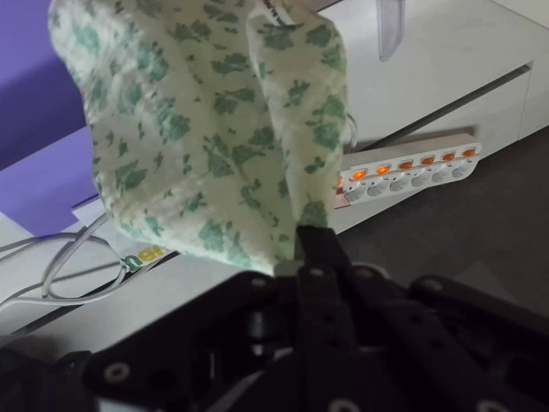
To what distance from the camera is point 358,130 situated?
2.128 ft

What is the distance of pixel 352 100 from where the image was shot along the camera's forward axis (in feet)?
1.98

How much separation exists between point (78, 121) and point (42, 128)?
0.04 m

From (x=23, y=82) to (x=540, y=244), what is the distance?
30.50 inches

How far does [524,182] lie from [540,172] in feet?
0.11

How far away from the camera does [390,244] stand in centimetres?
78.8

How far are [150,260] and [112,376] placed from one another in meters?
0.58

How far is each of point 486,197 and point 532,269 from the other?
150mm

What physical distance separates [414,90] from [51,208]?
53.6cm

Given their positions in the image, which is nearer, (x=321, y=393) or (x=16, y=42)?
(x=321, y=393)

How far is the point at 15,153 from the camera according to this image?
460 millimetres

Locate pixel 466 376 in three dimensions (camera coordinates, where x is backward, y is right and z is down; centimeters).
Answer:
(-8.0, 3.5, 3.1)

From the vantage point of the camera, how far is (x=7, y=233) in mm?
523

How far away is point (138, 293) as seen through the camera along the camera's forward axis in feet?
2.32

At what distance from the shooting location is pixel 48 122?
1.484 feet

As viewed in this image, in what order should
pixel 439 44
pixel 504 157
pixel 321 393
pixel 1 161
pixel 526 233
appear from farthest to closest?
pixel 504 157 → pixel 526 233 → pixel 439 44 → pixel 1 161 → pixel 321 393

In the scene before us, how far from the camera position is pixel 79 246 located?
579mm

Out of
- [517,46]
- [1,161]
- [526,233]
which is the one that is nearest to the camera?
[1,161]

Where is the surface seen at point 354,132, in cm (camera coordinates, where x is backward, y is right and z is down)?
(-64.7, 12.0, -11.1)

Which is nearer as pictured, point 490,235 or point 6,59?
point 6,59

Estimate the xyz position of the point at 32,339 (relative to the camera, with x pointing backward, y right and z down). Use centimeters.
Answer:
(-68.5, -41.3, 22.8)

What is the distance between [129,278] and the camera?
67.2cm

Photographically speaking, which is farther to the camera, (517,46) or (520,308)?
(517,46)
